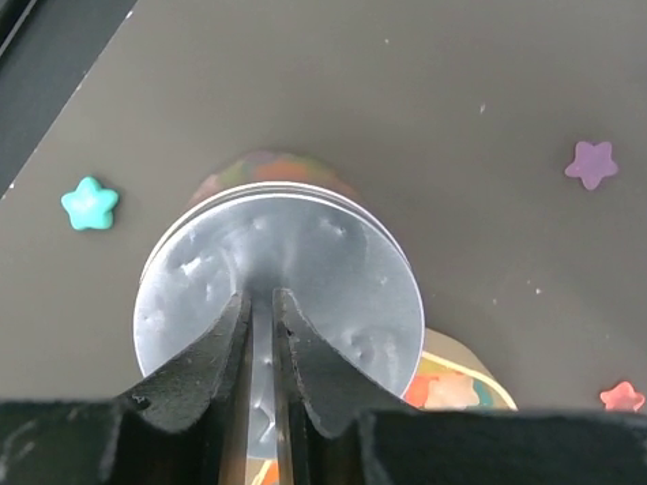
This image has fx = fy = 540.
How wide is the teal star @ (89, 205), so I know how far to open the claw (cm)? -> 2.4 cm
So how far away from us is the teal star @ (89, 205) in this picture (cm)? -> 23.4 cm
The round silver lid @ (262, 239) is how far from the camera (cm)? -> 14.3 cm
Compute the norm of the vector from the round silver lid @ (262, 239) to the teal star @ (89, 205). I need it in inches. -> 4.7 in
